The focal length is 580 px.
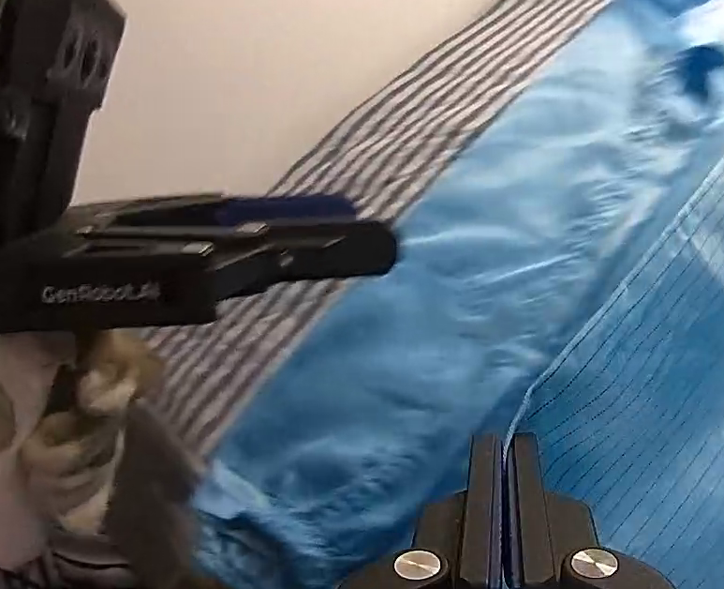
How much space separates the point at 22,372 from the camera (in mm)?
195

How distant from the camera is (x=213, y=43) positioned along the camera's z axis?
1.810ft

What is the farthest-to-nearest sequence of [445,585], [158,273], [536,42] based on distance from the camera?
[536,42], [158,273], [445,585]

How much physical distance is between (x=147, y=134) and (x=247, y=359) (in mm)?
279

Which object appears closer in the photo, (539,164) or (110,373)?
(110,373)

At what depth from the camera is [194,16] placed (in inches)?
20.81

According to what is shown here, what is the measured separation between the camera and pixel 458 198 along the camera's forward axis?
15.12 inches

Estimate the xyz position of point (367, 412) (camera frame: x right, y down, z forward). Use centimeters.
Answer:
(0.2, 6.2, 30.7)

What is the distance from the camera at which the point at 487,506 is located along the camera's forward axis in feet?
0.294

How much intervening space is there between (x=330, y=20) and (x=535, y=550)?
2.129 feet

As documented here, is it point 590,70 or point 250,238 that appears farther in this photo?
point 590,70

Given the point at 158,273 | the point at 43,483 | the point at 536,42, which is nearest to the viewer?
the point at 158,273

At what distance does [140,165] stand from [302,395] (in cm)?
34.3

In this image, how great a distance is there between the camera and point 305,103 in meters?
0.638

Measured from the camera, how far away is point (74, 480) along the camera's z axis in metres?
0.212

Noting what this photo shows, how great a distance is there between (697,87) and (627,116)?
0.206ft

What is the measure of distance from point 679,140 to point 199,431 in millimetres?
377

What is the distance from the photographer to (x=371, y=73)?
0.676 metres

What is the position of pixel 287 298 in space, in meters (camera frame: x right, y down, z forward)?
(-0.056, 0.003, 0.430)

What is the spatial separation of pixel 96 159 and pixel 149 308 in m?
0.444

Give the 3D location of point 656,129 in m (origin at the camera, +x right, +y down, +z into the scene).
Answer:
(0.193, -0.114, 0.344)

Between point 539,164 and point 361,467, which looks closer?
point 361,467

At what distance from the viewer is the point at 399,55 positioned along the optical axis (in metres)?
0.690
